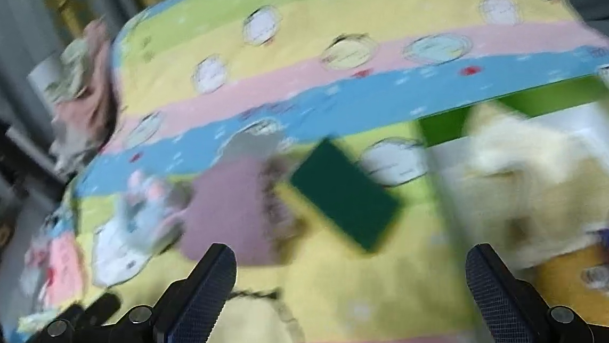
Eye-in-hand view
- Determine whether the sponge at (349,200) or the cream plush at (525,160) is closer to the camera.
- The cream plush is closest.
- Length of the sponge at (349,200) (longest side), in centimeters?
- Best guess, 9.2 centimeters.
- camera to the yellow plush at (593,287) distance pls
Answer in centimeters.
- The depth is 15.3 centimeters.
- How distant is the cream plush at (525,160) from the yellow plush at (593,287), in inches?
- roughly 4.0 inches
